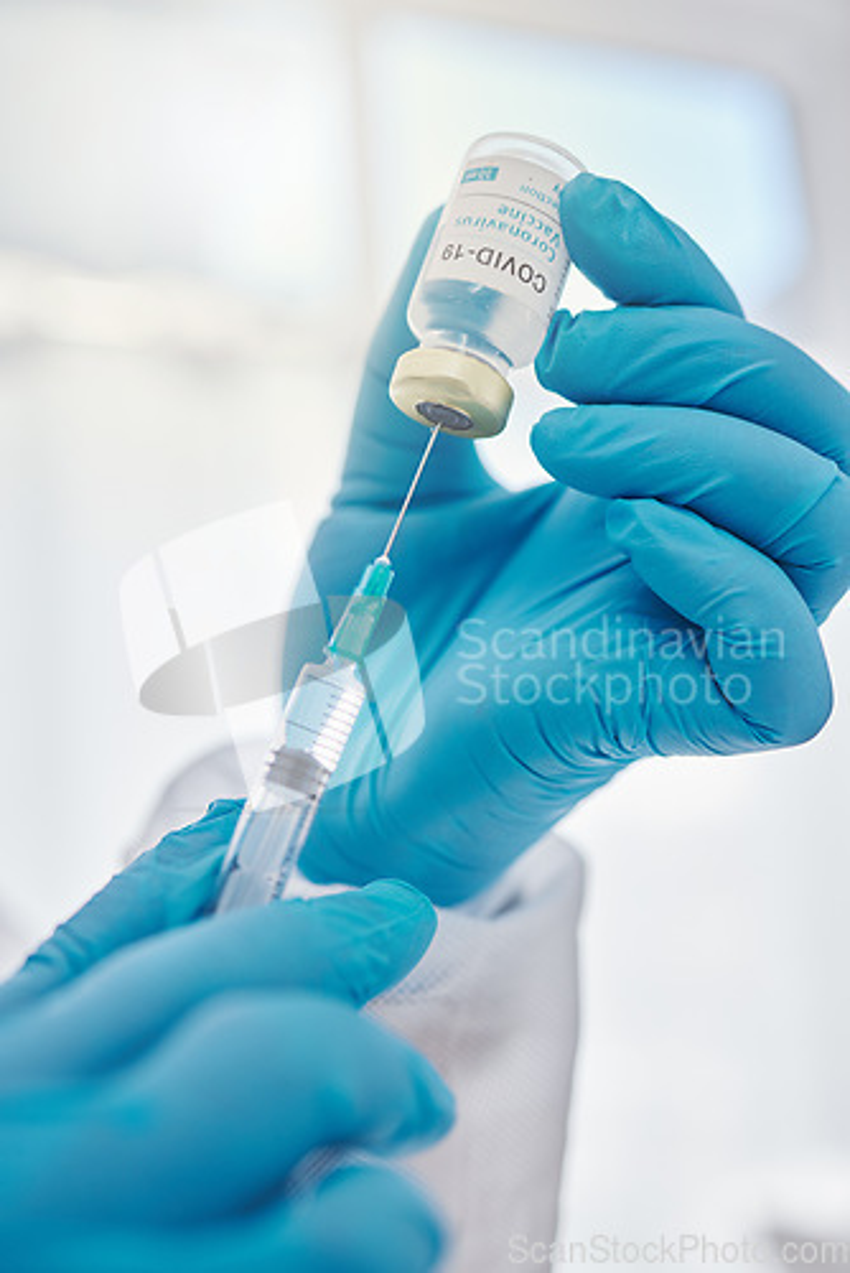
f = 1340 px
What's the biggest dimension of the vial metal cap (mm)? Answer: The estimated length of the vial metal cap is 19 mm.
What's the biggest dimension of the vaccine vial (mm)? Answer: The estimated length of the vaccine vial is 49 mm.
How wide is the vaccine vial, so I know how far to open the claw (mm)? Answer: From the image, the width of the vaccine vial is estimated at 23 mm.
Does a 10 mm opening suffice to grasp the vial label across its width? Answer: No.
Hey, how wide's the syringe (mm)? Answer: Measured across, the syringe comes to 10 mm.
